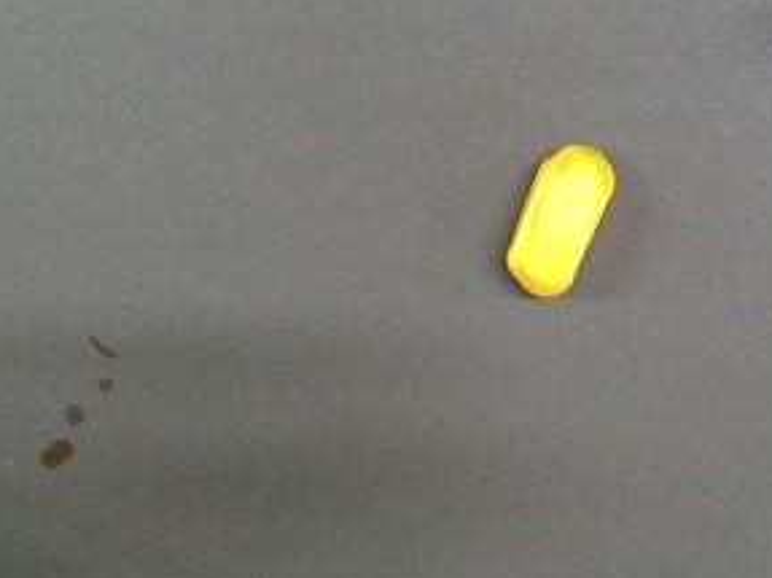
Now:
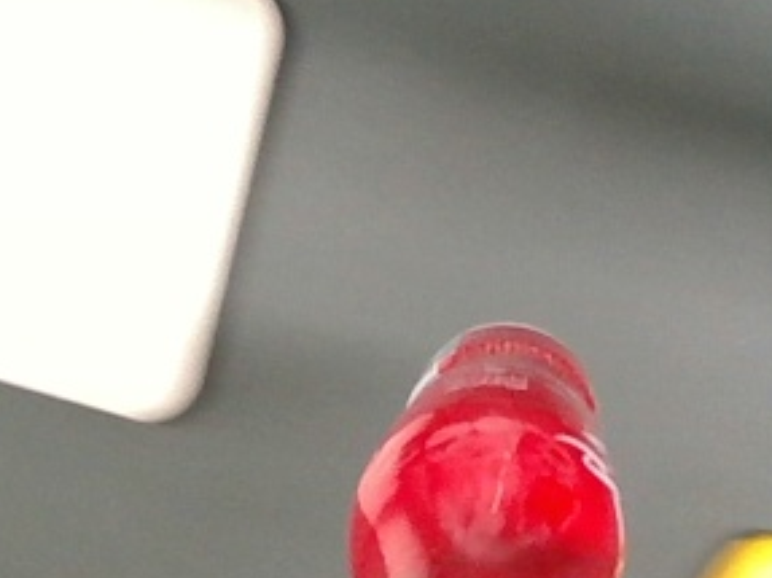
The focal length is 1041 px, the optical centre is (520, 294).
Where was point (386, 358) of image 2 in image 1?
[123, 61]
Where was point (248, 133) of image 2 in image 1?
out of view
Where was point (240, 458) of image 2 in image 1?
[4, 203]
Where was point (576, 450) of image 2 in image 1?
moved
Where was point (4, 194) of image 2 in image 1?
out of view
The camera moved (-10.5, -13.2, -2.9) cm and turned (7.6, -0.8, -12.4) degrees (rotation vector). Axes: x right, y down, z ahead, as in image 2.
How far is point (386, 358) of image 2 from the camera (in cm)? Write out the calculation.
In image 1: (123, 61)
Lens distortion: small
Without the rotation = (123, 61) rotated by (-7.6, 0.8, 12.4) degrees = (192, 127)
Disparity in y = 127 − 358 = -231 px
Pixels from centre = 127 − 294 = -167 px
Depth = (focal length × move down − pixels from centre × move ahead) / disparity = (1041 × (-13.2) − (-167) × (-2.9)) / (-231) = (-13741.2 − 484.3) / (-231) = -14225.5 / (-231) = 61.6 cm
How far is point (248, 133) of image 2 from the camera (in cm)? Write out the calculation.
In image 1: out of view, so can't triangulate
Estimated depth ≈ 60.1 cm
